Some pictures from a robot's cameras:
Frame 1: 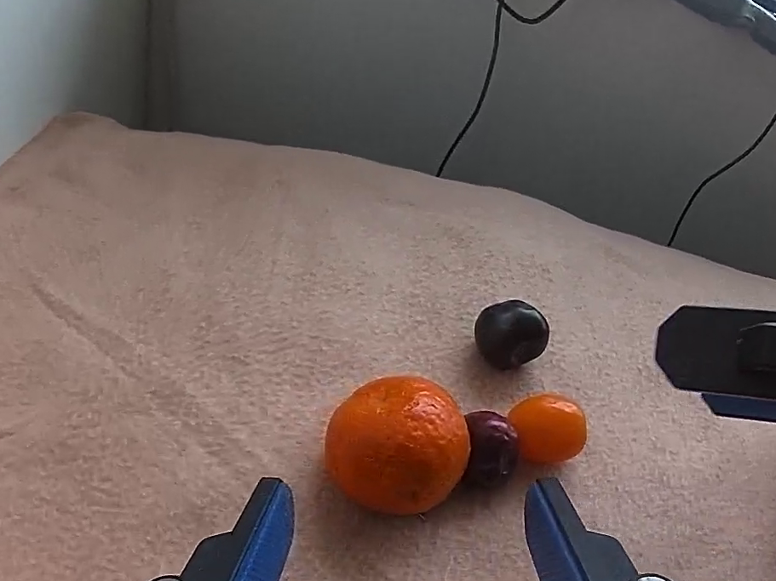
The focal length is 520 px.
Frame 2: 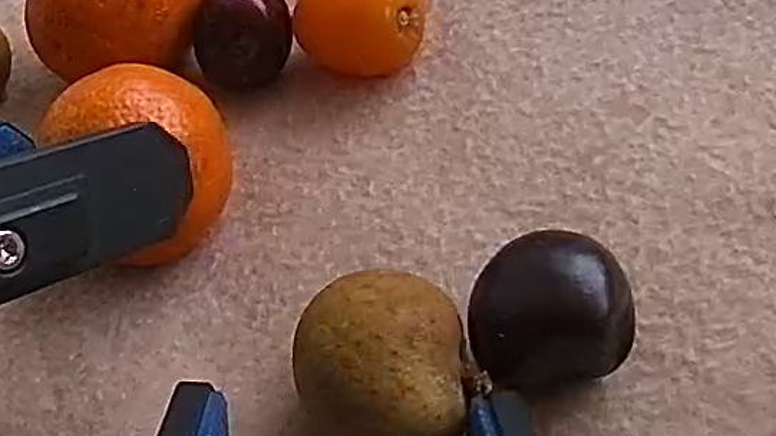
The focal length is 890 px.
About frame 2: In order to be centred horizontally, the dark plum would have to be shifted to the left.
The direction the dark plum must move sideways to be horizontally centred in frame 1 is left.
